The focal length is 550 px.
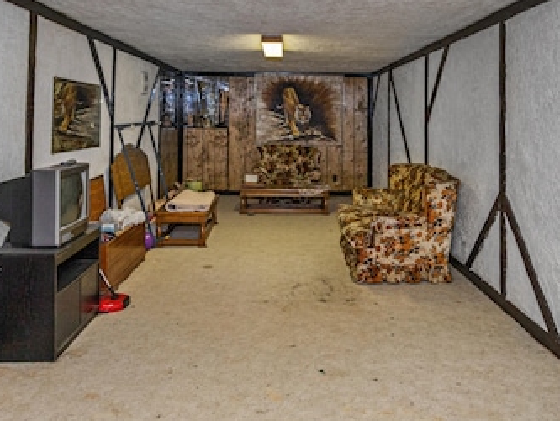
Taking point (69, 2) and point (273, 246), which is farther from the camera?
point (273, 246)

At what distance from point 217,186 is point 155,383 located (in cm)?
740

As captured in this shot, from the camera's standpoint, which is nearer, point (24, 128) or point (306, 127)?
point (24, 128)

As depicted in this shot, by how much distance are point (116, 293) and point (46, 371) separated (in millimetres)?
1340

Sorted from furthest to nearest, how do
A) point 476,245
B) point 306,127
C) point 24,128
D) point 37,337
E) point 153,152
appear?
point 306,127 → point 153,152 → point 476,245 → point 24,128 → point 37,337

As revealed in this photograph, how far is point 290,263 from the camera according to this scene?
5.69 metres

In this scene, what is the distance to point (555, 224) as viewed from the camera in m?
3.44

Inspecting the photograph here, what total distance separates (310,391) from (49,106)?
10.1 feet

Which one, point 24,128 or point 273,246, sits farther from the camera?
point 273,246

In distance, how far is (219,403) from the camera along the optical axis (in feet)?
9.59

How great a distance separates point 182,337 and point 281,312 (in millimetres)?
828

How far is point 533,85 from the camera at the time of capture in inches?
146

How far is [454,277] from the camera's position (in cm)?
518

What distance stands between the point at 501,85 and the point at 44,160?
3671 millimetres

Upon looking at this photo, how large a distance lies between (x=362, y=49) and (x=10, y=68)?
3983mm

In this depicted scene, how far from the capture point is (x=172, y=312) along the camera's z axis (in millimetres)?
4291

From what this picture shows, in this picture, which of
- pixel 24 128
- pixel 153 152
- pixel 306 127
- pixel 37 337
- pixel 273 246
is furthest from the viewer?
pixel 306 127

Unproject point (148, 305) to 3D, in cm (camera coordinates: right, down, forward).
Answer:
(-103, 74, 444)

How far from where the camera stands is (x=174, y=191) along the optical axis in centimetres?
818

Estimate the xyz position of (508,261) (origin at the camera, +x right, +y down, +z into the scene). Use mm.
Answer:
(1751, 387, 4206)

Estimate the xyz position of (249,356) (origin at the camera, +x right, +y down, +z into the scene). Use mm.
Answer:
(-184, 894, 3494)

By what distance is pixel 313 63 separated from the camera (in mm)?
7945

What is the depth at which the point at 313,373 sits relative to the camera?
3260 mm
